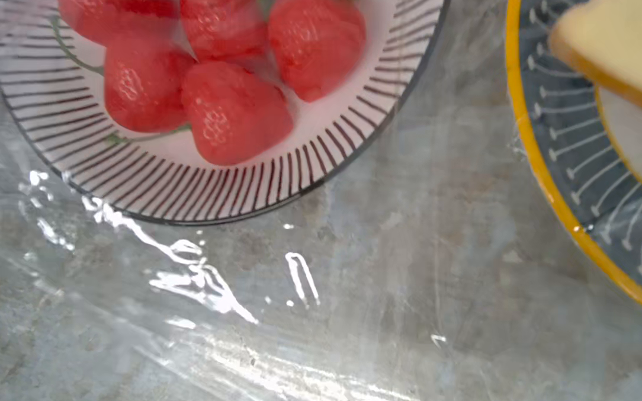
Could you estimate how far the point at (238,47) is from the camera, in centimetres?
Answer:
about 17.0 centimetres
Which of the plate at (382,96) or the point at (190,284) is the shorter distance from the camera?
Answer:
the plate at (382,96)
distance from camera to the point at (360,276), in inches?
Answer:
about 7.3 inches
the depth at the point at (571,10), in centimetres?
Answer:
about 13.1 centimetres
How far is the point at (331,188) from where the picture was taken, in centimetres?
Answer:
about 19.3 centimetres
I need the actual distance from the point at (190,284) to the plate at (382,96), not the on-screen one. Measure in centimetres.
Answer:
about 13.0 centimetres
